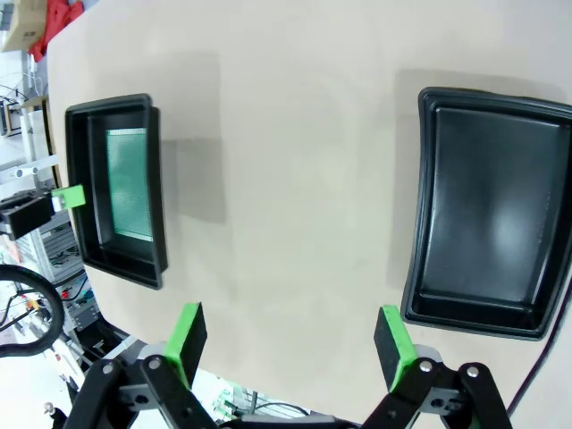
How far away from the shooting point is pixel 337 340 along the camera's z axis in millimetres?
337

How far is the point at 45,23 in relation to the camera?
1.535m

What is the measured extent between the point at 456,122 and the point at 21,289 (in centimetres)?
172.0

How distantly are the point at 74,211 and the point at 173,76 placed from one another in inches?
7.52

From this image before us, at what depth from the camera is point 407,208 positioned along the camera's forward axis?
25.4cm

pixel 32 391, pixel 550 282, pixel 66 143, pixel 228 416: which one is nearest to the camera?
pixel 550 282

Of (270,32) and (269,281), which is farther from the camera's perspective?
(269,281)

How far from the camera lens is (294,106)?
0.267 metres

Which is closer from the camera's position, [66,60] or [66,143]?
[66,143]

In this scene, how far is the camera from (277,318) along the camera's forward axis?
1.200ft

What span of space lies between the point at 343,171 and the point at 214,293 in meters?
0.237

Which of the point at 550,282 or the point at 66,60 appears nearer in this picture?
the point at 550,282

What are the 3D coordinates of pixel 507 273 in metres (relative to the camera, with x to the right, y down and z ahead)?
(0.191, 0.043, 0.228)

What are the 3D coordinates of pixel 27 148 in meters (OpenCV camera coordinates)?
(-1.621, -0.471, 1.505)

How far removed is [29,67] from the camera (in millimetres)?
1964

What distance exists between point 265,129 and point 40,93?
283.9 cm

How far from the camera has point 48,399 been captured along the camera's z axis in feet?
6.785

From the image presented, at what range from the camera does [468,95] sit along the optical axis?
0.570 ft

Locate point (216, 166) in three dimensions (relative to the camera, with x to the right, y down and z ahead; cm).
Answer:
(-7.2, -6.0, 32.8)

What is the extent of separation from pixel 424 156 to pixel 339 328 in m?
0.208

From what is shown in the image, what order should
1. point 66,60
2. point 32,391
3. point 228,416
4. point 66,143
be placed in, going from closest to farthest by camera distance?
1. point 66,143
2. point 66,60
3. point 228,416
4. point 32,391

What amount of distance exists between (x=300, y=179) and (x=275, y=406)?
2.001 feet

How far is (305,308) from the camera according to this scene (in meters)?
0.342
